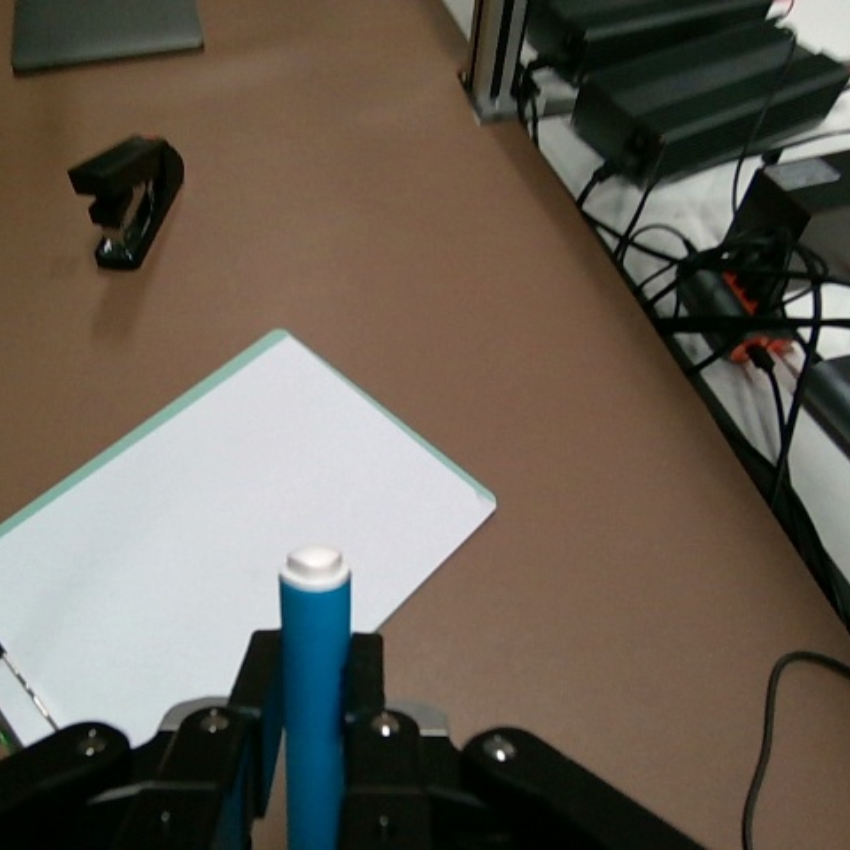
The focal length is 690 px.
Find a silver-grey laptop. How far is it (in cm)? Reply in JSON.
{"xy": [55, 34], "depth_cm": 78.0}
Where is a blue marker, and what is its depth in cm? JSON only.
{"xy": [316, 574], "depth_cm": 14.4}
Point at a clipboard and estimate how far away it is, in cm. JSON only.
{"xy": [110, 602], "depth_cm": 41.4}
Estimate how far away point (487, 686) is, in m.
0.39
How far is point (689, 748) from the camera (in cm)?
37.0
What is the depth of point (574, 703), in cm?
38.4
